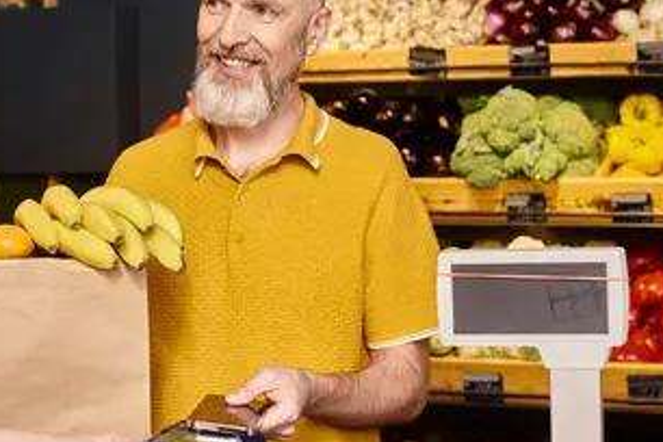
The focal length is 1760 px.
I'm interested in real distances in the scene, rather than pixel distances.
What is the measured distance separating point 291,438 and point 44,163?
129 inches

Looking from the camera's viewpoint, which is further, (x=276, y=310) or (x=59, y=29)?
(x=59, y=29)

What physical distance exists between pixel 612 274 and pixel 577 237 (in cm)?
352

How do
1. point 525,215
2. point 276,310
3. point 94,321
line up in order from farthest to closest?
point 525,215, point 276,310, point 94,321

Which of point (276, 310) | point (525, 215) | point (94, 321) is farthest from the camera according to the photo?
point (525, 215)

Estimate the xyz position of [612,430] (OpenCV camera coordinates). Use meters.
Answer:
(0.93, 0.69, 5.86)

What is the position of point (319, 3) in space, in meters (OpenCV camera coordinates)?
(-0.02, -0.39, 3.14)

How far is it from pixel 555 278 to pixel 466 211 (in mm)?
3090

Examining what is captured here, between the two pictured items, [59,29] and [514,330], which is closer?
[514,330]

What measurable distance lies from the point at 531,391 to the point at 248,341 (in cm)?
255

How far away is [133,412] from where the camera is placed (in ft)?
8.05

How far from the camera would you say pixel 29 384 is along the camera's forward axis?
2.40 m

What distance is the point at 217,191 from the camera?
3104mm

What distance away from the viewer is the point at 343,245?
3045 millimetres

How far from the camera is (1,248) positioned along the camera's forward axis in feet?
7.93

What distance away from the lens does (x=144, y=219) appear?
2495 mm

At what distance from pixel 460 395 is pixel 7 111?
1.91 meters

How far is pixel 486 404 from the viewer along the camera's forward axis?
546 cm

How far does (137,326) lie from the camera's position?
2.45 metres

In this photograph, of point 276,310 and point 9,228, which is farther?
point 276,310

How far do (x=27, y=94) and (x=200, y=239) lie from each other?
10.4ft

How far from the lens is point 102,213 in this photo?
242 cm

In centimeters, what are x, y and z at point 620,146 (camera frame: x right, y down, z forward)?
(89, -23, 548)
